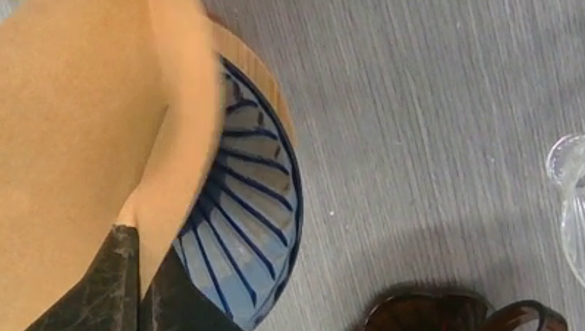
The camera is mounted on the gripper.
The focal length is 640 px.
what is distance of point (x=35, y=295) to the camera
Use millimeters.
125 millimeters
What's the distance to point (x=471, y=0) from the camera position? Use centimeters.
34.1 centimeters
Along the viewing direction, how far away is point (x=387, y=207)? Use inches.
14.4 inches
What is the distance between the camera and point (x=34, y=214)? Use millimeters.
119 millimeters
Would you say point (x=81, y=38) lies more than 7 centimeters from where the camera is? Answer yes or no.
yes
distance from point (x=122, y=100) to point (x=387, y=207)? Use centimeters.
26.5 centimeters
